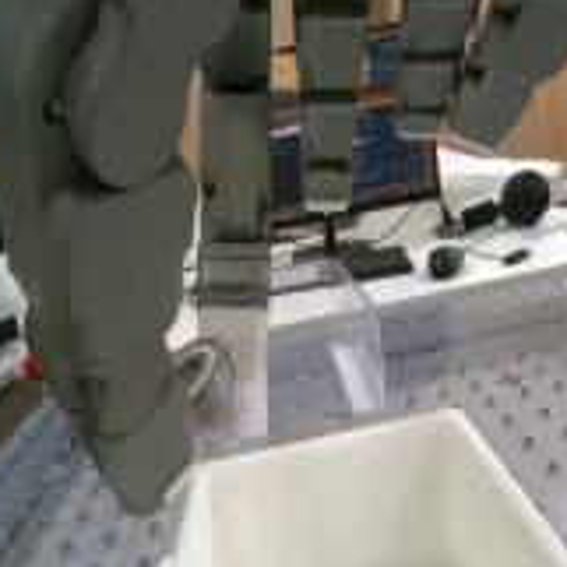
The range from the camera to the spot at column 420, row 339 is 44.4 cm.
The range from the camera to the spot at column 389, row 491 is 20.1 cm.
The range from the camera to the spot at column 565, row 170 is 126.9 cm.
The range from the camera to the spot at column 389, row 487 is 20.1 cm.
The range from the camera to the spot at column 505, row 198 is 112.9 cm.
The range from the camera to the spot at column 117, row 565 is 24.9 cm.
